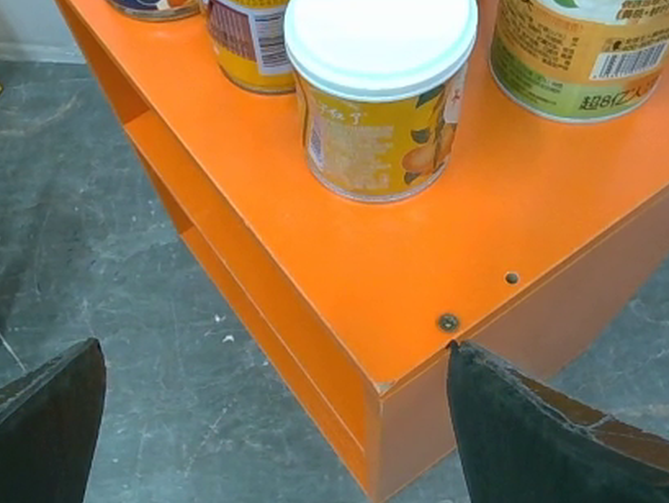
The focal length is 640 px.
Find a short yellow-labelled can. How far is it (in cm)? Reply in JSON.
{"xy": [381, 28], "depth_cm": 21.4}
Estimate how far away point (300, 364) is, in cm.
40.9
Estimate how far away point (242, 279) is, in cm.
44.0
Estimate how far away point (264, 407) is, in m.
0.59
